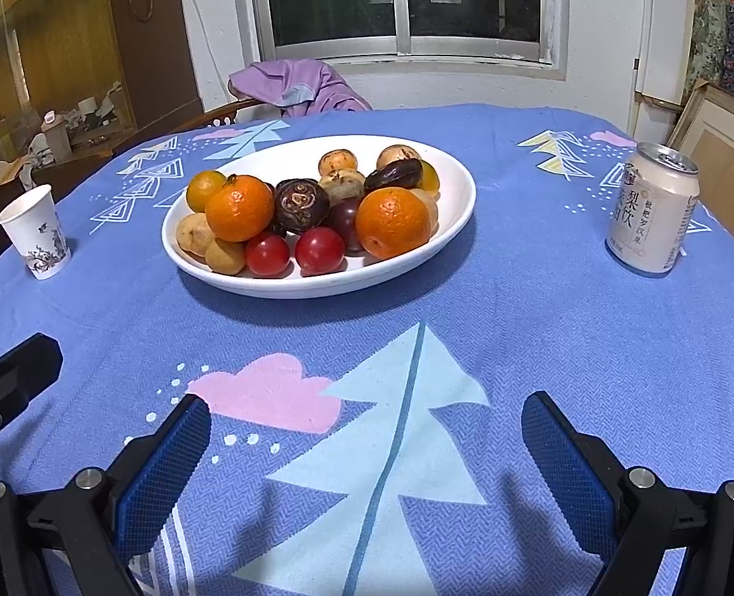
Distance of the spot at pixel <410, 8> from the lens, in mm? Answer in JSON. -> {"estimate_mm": 1122}
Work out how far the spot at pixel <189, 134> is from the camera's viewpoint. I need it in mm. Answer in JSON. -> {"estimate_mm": 590}
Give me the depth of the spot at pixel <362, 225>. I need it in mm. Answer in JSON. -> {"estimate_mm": 233}
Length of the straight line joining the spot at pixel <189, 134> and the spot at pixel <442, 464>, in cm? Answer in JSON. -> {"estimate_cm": 66}
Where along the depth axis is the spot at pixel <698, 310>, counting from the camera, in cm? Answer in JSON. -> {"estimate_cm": 21}
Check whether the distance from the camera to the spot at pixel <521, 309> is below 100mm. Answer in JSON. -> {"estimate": false}
